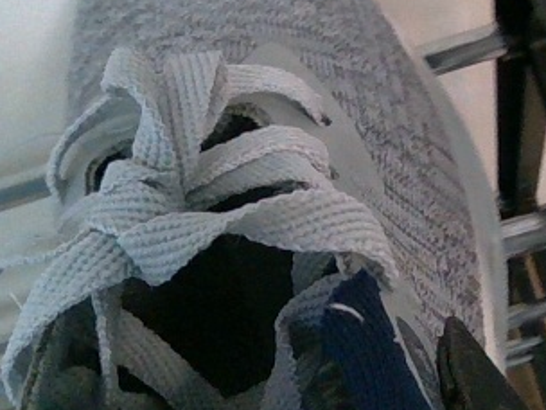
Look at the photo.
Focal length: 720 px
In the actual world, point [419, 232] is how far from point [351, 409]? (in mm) 56mm
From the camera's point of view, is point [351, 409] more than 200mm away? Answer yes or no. No
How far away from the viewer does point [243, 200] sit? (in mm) 96mm
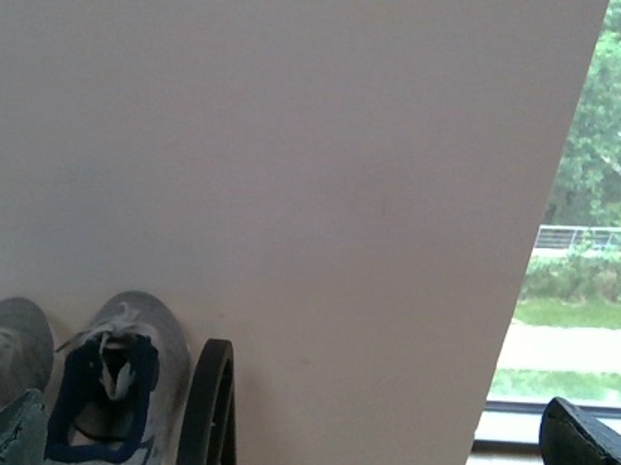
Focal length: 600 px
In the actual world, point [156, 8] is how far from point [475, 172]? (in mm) 260mm
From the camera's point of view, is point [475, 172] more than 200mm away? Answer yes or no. Yes
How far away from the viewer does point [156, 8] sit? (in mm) 412mm
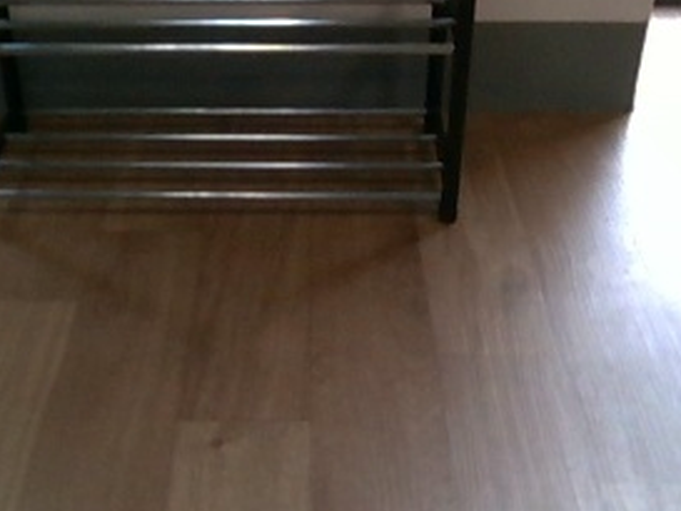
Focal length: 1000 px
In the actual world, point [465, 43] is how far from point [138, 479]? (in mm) 515mm
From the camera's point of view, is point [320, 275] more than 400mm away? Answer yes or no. Yes
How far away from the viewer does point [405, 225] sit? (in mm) 1018mm
